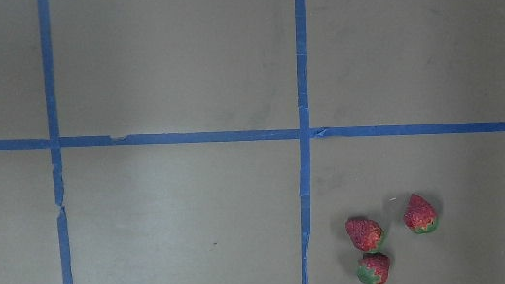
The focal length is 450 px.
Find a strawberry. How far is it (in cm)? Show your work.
Location: (419, 216)
Endpoints: (405, 210), (436, 221)
Apparent size = √((436 − 405)² + (221 − 210)²) = 33 px
Real size ≈ 3.1 cm
Distance = focal length × real size ÷ apparent size = 450 × 3.1 ÷ 33 = 42.3 cm
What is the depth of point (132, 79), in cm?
43.2
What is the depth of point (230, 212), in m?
0.455
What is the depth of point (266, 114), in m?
0.442
